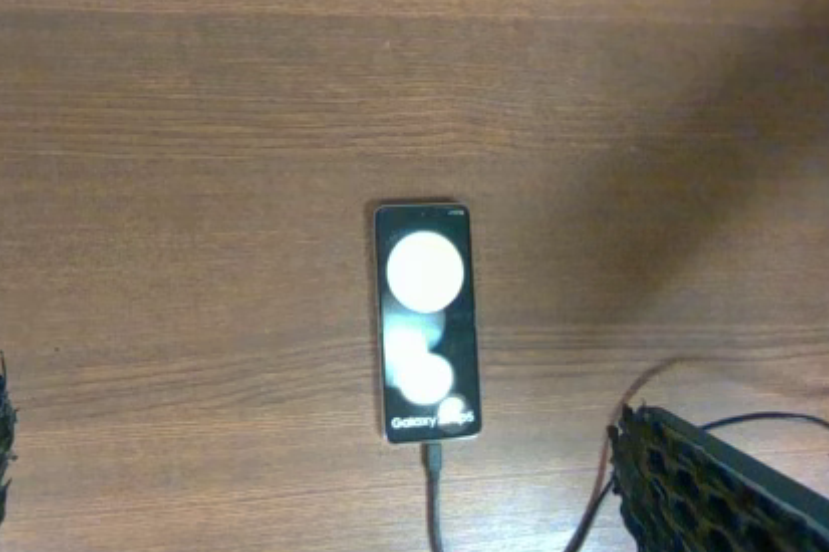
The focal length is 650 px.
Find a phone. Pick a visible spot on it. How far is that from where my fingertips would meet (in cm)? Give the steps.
Where the fingertips would meet: at (319, 436), depth ≈ 9.5 cm
Phone: at (420, 231), depth ≈ 46.4 cm
Ahead = object depth − fingertip depth = 46.4 − 9.5 = 36.9 cm
Right of the fingertips ≈ 6.8 cm
Down from the fingertips ≈ -1.5 cm
Total distance = √(ahead² + right² + down²) = √(36.9² + 6.8² + (-1.5)²) = 37.6 cm
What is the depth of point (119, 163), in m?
0.443
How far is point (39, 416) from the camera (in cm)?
41.7
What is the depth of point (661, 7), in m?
0.525
